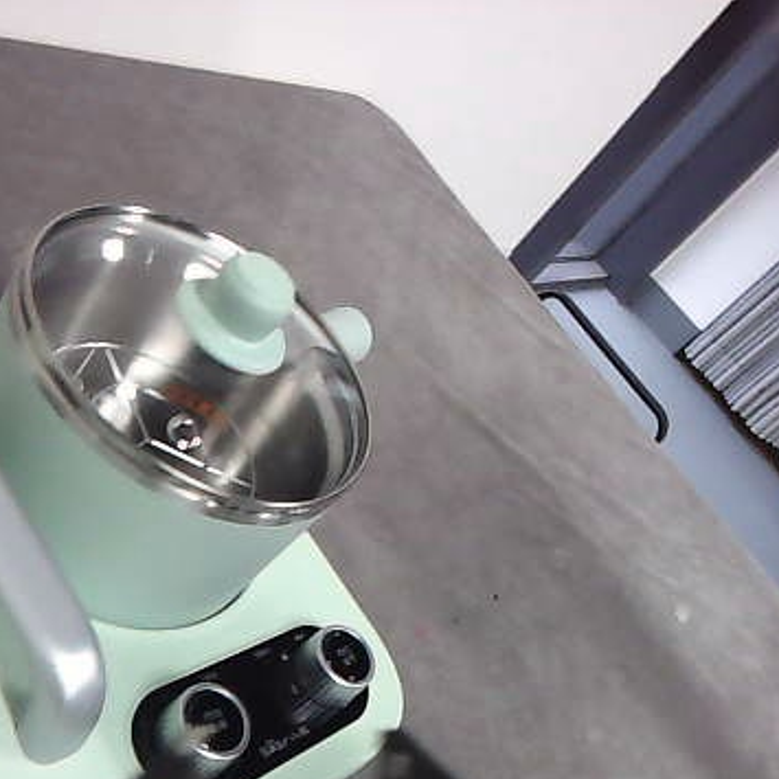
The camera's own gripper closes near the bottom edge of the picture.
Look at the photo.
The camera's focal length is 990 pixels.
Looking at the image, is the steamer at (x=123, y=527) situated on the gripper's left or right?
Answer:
left
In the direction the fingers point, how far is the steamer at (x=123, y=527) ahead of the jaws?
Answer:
about 0.238 meters
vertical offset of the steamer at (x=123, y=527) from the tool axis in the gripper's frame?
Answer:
0.058 meters down
